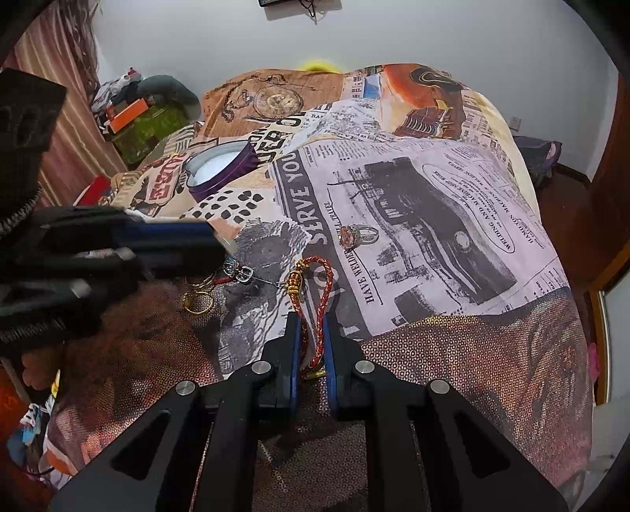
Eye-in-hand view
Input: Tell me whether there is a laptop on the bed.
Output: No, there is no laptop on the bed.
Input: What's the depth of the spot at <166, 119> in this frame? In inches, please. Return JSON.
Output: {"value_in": 50.8}
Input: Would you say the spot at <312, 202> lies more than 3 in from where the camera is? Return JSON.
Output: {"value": true}
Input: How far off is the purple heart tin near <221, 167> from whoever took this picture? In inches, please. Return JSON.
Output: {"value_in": 11.0}
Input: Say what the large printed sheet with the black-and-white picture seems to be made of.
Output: It seems to be made of newspaper.
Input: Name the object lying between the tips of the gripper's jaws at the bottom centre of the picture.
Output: It is a red and gold braided cord, which looks like a bracelet or other piece of jewellery.
